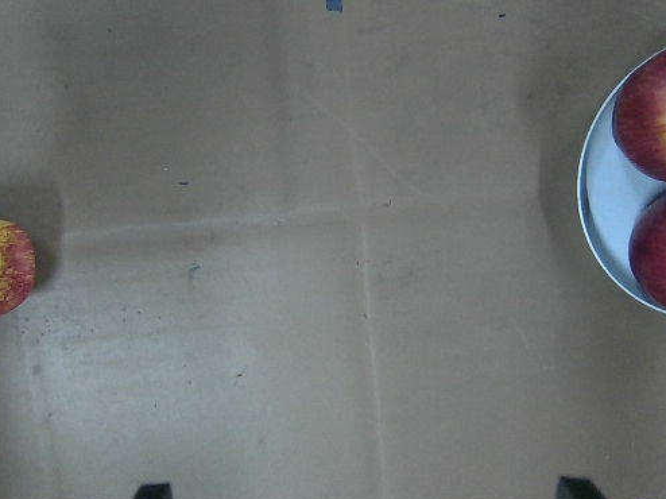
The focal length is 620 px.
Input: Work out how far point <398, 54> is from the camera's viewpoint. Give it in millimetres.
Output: 417
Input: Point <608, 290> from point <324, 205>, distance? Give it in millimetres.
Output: 205
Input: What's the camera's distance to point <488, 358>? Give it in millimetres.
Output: 441
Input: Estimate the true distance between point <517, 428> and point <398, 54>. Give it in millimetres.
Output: 274
